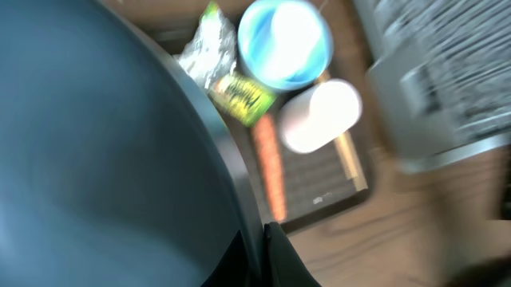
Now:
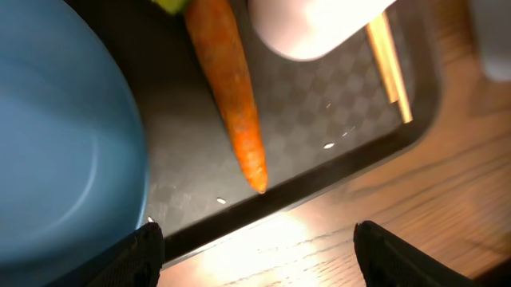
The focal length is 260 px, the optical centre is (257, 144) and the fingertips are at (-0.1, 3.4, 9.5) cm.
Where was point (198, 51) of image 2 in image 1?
[255, 144]
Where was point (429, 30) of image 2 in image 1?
[368, 143]
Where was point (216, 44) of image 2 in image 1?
[266, 141]
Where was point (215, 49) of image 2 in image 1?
[264, 143]
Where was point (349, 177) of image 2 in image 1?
[327, 218]
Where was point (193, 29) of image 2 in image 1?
[254, 134]
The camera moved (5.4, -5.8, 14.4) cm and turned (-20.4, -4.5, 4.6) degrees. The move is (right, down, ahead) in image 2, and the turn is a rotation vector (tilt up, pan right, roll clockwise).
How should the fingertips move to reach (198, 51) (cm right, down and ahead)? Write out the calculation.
In image 1: (255, 144)
Lens distortion: small
Corrected for the turn = (255, 144) rotated by (20.4, 4.5, -4.6) degrees = (272, 47)
Parallax in x = 272 − 198 = 74 px
Pixels from centre = 272 − 257 = 15 px
Depth = (focal length × move right − pixels from centre × move ahead) / parallax = (260 × 5.4 − 15 × 14.4) / 74 = (1404 − 216) / 74 = 1188 / 74 = 16.1 cm
Right of the camera = (x − centre x) × depth / focal length = (198 − 257) × 16.1 / 260 = -3.7 cm
Down from the camera = (y − centre y) × depth / focal length = (51 − 144) × 16.1 / 260 = -5.8 cm
From the fingertips = (right, down, depth) − fingertips = (-3.7, -5.8, 16.1) − (-0.1, 3.4, 9.5) = (-3.6, -9.2, 6.6) cm
Between the fingers? no
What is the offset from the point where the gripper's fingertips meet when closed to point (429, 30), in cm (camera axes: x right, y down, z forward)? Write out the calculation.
In image 1: (368, 143)
Lens distortion: small
Corrected for the turn = (368, 143) rotated by (20.4, 4.5, -4.6) degrees = (398, 33)
Parallax in x = 398 − 429 = -31 px
Pixels from centre = 398 − 257 = 141 px
Depth = (focal length × move right − pixels from centre × move ahead) / parallax = (260 × 5.4 − 141 × 14.4) / (-31) = (1404 − 2030.4) / (-31) = -626.4 / (-31) = 20.2 cm
Right of the camera ≈ 13.5 cm
Down from the camera ≈ -9.0 cm
From the fingertips = (right, down, depth) − fingertips = (13.5, -9.0, 20.2) − (-0.1, 3.4, 9.5) = (13.6, -12.4, 10.7) cm
Between the fingers? no
